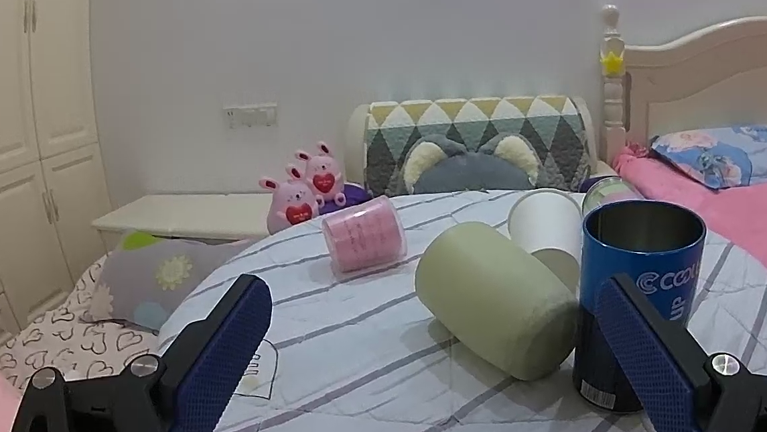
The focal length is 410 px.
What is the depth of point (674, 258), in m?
0.156
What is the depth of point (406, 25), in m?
1.317
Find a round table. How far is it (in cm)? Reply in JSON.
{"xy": [374, 390], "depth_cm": 22.1}
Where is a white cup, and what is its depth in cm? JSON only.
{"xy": [545, 223], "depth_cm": 33.5}
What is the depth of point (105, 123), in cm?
152.0
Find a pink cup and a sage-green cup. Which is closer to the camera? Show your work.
Pink cup: at (364, 243), depth ≈ 37.6 cm
Sage-green cup: at (495, 310), depth ≈ 22.6 cm
Depths: 22.6 < 37.6
Closer: sage-green cup
